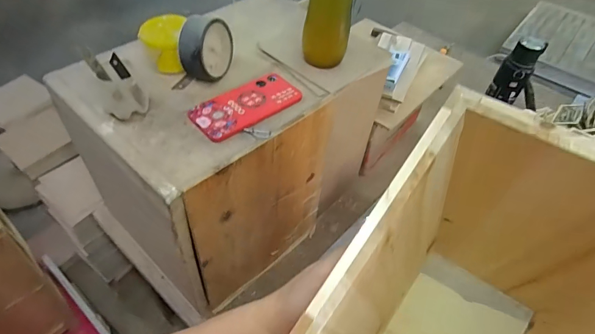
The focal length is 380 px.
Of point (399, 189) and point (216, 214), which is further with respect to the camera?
point (216, 214)

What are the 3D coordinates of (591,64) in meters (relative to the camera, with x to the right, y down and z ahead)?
(1.740, -0.609, 2.235)

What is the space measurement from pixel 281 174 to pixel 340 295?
0.331 metres

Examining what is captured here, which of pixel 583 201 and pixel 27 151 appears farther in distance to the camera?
pixel 27 151

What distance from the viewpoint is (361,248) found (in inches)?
11.63

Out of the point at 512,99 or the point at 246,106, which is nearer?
the point at 246,106

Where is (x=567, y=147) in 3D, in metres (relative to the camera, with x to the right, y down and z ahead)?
(0.208, -0.015, 0.291)

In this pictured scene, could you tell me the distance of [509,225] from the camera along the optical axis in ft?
1.387

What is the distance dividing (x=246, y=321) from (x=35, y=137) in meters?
1.153

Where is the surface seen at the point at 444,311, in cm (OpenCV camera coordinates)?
(24.4, 24.0, 62.5)

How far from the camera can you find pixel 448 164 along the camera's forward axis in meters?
0.392

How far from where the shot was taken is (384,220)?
30.0cm

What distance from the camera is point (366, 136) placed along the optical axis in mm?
795

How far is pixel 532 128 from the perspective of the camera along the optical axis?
0.991 feet

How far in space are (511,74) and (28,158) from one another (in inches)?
56.15

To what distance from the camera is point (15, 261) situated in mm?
659

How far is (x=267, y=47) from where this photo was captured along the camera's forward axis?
68.3cm

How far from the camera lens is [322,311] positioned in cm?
28.3

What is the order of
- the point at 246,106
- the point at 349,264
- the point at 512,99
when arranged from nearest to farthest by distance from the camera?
1. the point at 349,264
2. the point at 246,106
3. the point at 512,99

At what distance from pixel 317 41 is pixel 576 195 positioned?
0.424 metres

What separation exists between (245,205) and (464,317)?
40.0 cm

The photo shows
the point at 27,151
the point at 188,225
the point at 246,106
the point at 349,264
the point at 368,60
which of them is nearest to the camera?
the point at 349,264

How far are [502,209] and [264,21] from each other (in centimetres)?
54.9
